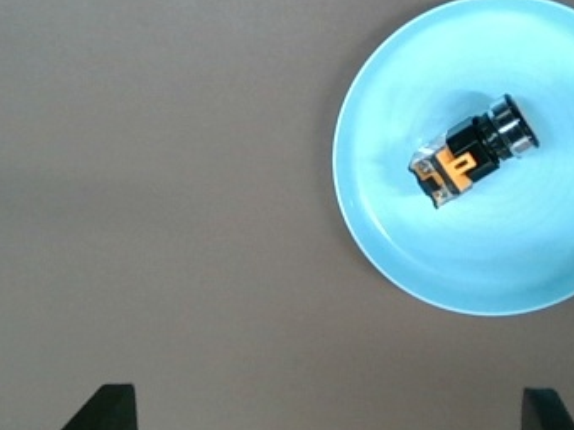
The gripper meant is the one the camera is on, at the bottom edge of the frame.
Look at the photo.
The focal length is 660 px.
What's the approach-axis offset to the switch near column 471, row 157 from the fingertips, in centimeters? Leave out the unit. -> 19.3
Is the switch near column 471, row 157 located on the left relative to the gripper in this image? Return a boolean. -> false
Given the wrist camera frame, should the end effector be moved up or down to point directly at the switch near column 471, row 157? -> up
